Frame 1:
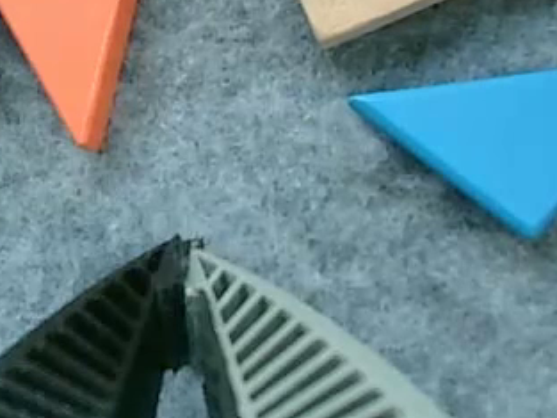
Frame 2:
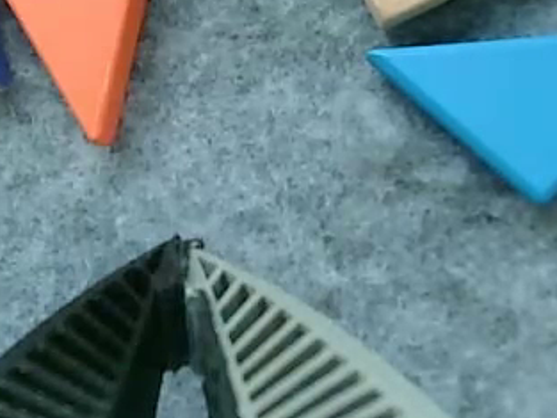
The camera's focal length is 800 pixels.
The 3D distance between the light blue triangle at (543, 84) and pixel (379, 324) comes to 4.3 cm.
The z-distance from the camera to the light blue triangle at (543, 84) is 11.4 cm.
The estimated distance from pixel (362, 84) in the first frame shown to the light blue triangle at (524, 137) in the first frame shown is 2.6 cm.
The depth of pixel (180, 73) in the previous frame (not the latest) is 12.9 cm.
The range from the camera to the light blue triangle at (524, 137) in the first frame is 11.4 cm.
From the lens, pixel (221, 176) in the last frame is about 12.9 cm away.
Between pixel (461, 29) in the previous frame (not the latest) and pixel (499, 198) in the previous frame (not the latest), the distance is 2.7 cm.
